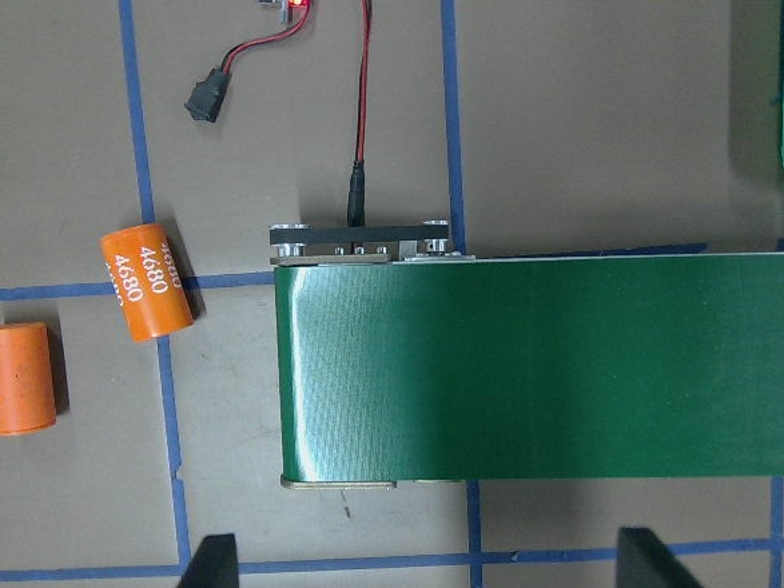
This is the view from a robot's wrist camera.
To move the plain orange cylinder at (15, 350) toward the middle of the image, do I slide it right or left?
Right
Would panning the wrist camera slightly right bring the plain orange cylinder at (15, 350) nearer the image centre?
No
